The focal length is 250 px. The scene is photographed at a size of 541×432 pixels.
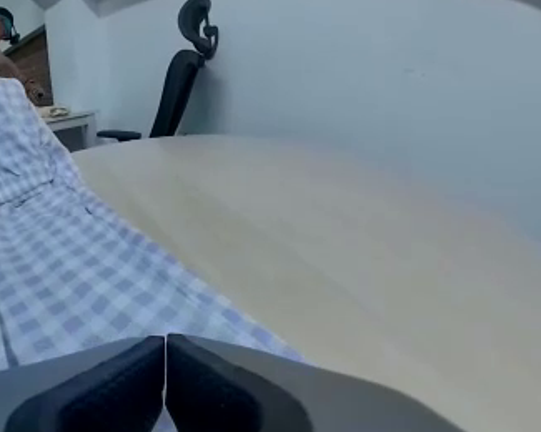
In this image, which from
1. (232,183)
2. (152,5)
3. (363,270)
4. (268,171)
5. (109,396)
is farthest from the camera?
(152,5)

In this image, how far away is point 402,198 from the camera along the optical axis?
442mm

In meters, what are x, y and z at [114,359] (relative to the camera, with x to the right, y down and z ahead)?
(-0.050, 0.052, 0.069)

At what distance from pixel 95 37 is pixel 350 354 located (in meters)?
1.810

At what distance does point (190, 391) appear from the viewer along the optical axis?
0.081 metres

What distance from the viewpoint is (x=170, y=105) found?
693 mm

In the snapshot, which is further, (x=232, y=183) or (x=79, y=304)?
(x=232, y=183)

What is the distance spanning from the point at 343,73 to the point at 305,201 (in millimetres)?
727

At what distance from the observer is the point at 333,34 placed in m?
0.822

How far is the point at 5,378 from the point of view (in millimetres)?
38

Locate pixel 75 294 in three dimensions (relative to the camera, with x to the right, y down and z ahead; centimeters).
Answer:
(-12.0, 5.4, 12.5)

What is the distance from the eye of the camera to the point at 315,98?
93.3cm

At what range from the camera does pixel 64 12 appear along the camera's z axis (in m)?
0.900

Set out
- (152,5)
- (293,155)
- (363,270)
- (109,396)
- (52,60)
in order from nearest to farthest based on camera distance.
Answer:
(109,396) < (363,270) < (293,155) < (152,5) < (52,60)

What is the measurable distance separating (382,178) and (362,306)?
1.260ft

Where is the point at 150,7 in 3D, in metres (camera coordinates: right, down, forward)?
(-0.497, -1.061, 0.943)

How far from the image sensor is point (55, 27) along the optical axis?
0.963 meters

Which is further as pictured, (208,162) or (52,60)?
(52,60)

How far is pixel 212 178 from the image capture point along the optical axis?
0.384m

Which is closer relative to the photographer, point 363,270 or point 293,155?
point 363,270

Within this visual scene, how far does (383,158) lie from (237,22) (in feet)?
2.494

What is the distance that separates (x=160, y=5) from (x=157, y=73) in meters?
0.347

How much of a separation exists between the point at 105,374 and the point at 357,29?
1.065 metres
